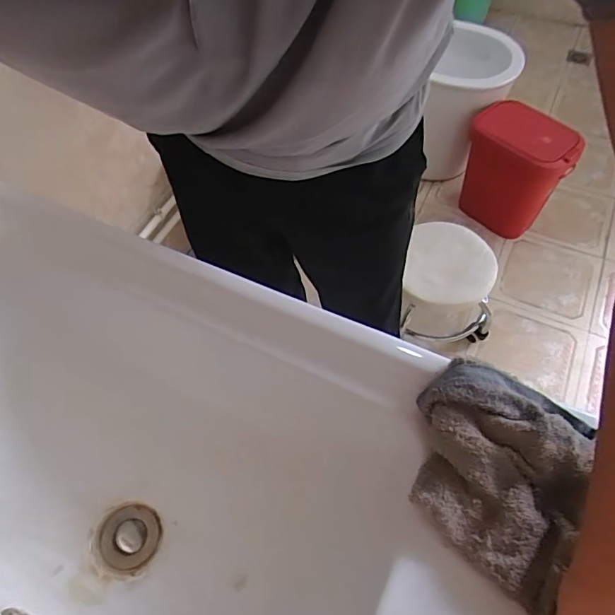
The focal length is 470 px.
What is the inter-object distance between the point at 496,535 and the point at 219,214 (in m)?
0.568

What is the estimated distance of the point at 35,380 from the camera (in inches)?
21.37

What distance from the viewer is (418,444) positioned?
39.3 centimetres

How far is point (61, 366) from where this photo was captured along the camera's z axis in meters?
0.552

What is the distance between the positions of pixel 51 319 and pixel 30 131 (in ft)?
1.941

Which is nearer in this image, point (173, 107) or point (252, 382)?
point (173, 107)

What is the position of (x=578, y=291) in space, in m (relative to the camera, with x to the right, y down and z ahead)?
(0.869, -0.051, 1.521)

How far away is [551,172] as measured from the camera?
4.499ft

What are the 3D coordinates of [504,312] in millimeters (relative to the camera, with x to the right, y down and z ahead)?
(608, 14, 1465)

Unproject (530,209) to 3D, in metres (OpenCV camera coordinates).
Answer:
(0.698, -0.306, 1.485)

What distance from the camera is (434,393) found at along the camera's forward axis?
38.7 centimetres

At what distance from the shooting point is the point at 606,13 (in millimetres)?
183

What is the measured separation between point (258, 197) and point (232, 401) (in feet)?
1.026

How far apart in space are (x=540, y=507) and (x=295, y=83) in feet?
1.123

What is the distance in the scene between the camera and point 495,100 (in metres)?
1.435

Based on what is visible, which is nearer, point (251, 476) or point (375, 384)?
point (375, 384)

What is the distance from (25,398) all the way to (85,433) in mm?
79

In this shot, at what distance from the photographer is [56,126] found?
1002 millimetres

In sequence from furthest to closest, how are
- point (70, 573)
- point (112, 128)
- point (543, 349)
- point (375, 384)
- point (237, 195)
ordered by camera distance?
point (543, 349) > point (112, 128) > point (237, 195) > point (70, 573) > point (375, 384)

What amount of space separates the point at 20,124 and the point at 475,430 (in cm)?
99.8

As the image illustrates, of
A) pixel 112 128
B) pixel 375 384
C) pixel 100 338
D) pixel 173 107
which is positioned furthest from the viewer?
pixel 112 128

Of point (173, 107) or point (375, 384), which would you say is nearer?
point (173, 107)

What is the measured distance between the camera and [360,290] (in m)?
0.751
